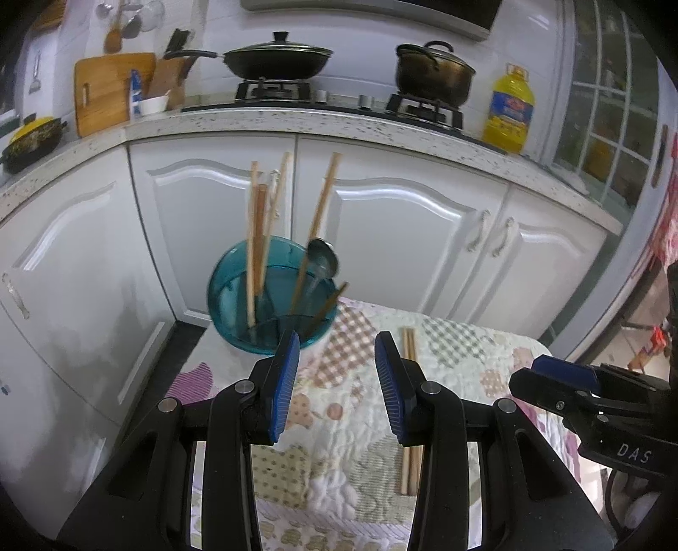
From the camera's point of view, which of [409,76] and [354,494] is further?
[409,76]

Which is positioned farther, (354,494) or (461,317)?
(461,317)

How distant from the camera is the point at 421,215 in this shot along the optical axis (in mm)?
509

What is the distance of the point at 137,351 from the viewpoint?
2.024 feet

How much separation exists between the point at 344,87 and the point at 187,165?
66.9 cm

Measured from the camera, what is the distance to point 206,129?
0.402 metres

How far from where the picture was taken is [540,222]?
46.9 cm

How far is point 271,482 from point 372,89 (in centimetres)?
110.0

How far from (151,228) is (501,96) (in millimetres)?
1204

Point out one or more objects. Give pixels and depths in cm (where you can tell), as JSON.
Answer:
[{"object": "metal spoon", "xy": [323, 258], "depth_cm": 24.0}, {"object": "oil bottle", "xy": [508, 110], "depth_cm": 61.9}, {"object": "pot", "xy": [432, 71], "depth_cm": 46.4}, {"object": "cutting board", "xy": [110, 91]}, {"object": "wok", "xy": [276, 57], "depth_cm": 47.2}]

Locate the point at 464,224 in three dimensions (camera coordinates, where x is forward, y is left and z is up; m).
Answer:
(0.507, -0.278, 0.114)

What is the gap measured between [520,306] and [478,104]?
769 millimetres

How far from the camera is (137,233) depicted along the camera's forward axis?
56.7 cm

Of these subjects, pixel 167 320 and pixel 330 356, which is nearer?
pixel 330 356

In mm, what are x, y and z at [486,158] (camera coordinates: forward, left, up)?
(389, -279, 220)

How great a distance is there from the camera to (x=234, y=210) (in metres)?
0.538

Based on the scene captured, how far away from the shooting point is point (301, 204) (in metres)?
0.523

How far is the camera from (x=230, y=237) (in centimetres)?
58.9
